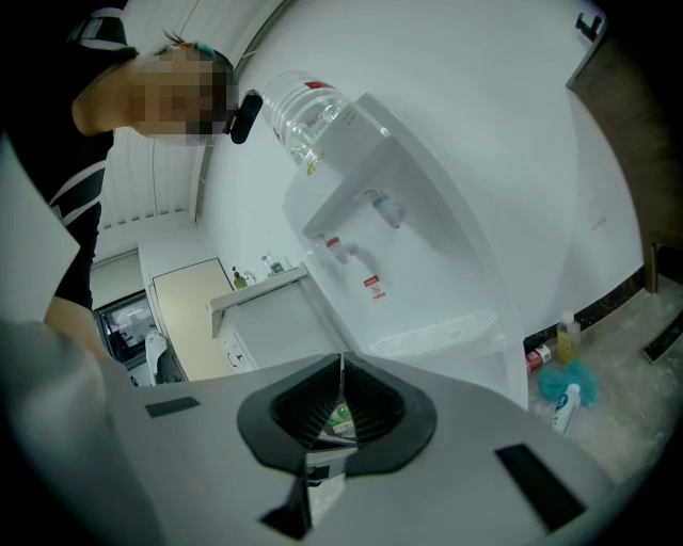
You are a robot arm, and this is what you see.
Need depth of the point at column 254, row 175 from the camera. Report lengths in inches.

It's 38.0 inches away.

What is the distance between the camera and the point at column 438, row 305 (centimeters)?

Roughly 23.8 centimeters.

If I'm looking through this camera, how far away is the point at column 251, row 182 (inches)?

Around 39.6 inches.

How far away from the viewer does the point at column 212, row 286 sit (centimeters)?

The camera is 168.7 centimeters from the point at column 212, row 286.

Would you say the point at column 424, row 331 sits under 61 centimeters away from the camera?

Yep.

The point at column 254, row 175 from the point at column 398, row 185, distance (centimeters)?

Somewhere around 116.9 centimeters.

